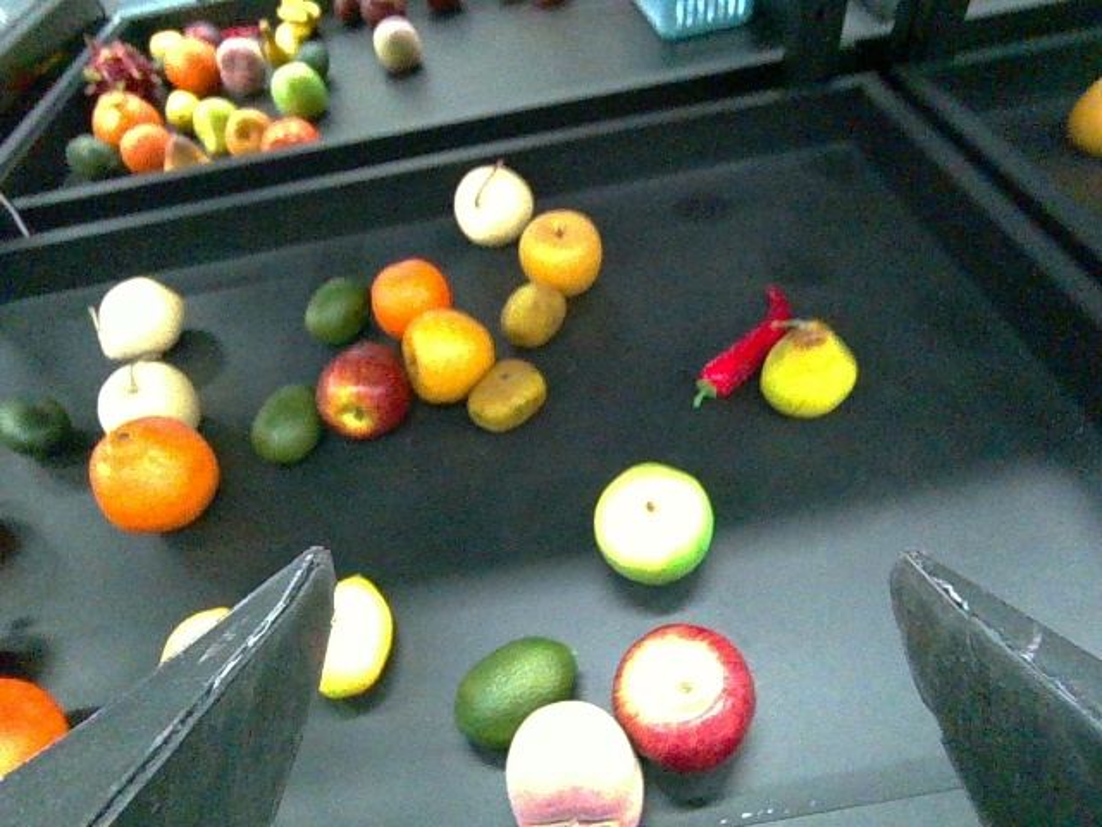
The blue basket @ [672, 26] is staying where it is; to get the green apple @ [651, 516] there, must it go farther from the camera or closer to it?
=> farther
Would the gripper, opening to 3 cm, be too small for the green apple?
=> Yes.
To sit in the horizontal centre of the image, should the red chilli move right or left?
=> left
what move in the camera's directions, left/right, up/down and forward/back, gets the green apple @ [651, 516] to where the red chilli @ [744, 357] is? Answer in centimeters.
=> right: 10.0 / up: 12.0 / forward: 13.2
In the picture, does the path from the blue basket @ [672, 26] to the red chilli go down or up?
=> down
